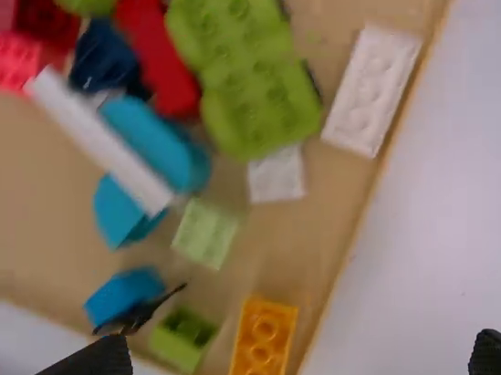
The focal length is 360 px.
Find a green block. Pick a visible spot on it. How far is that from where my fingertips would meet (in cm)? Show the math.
Where the fingertips would meet: pixel (301, 351), depth ≈ 9.5 cm
Green block: pixel (179, 339), depth ≈ 20.8 cm
Forward = object depth - fingertip depth = 20.8 - 9.5 = 11.3 cm
Right of the fingertips ≈ -7.1 cm
Down from the fingertips ≈ 3.4 cm
Distance = sqrt(forward^2 + right^2 + down^2) = sqrt(11.3^2 + (-7.1)^2 + 3.4^2) = 13.8 cm
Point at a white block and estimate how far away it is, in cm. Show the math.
Location: (384, 55)
Opposite edges: (348, 148), (393, 32)
Span in the image = sqrt((393 - 348)^2 + (148 - 32)^2) = 124 px
Physical span ≈ 6.5 cm
Distance = focal length * physical span / span in the image = 360 * 6.5 / 124 = 18.9 cm
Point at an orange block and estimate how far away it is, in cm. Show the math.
Location: (266, 323)
Opposite edges: (234, 346), (287, 357)
Span in the image = sqrt((287 - 234)^2 + (357 - 346)^2) = 54 px
Physical span ≈ 3.2 cm
Distance = focal length * physical span / span in the image = 360 * 3.2 / 54 = 21.3 cm
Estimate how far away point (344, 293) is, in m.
0.222
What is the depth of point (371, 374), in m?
0.226
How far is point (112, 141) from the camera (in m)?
0.183
